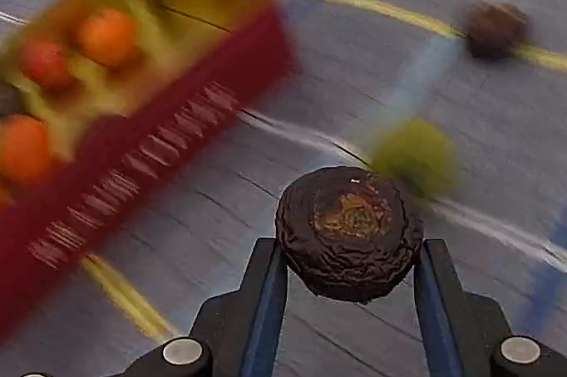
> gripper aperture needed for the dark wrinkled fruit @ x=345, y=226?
0.031 m
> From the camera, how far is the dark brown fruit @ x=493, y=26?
0.256 m
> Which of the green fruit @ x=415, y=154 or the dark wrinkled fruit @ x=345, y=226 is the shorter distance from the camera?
the dark wrinkled fruit
